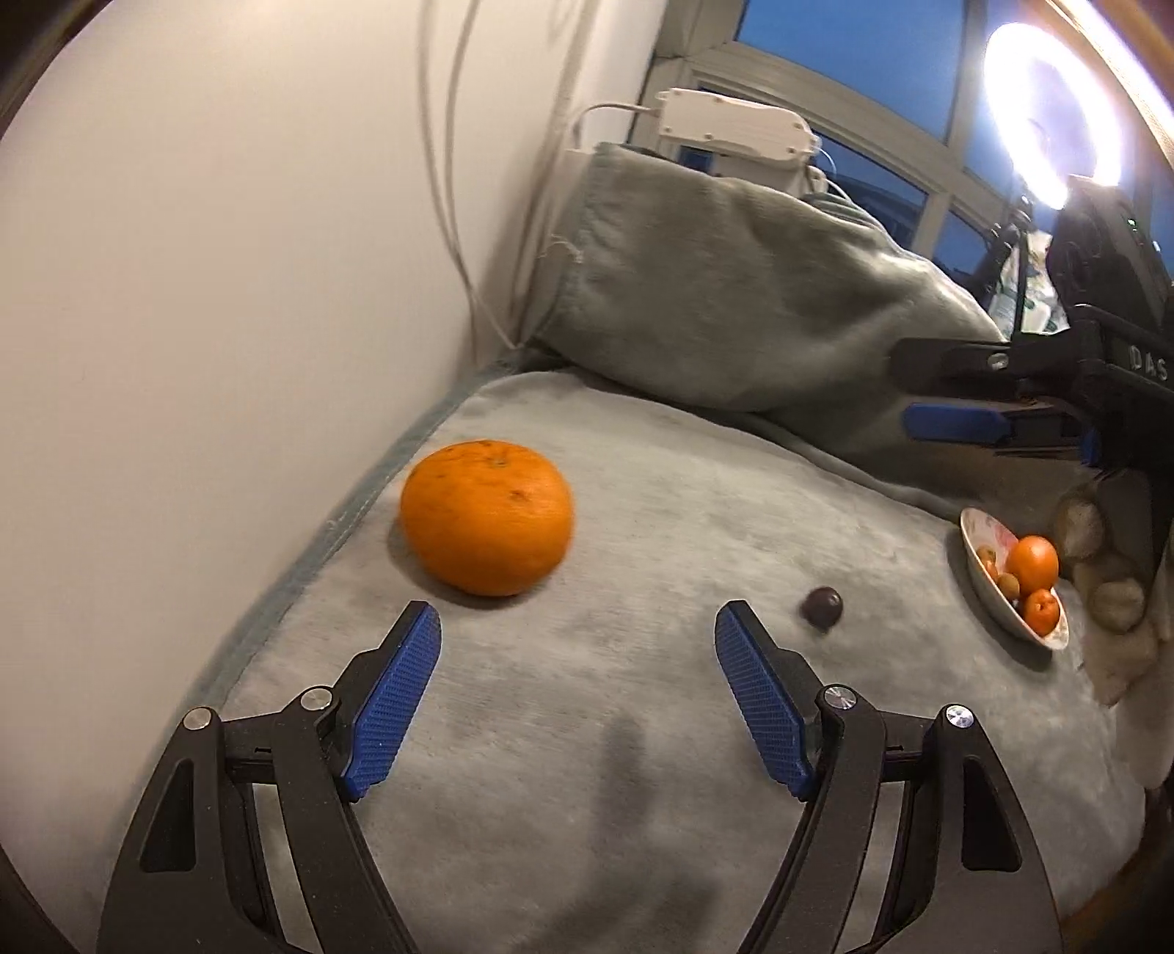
**A point further along the ray from the small dark fruit at pixel (821, 607) past the large orange at pixel (486, 511) lies on which side of the large orange at pixel (486, 511), right or left?**
left

**If the camera had to dodge the small dark fruit at pixel (821, 607), which way should it dodge, right or left?**
left

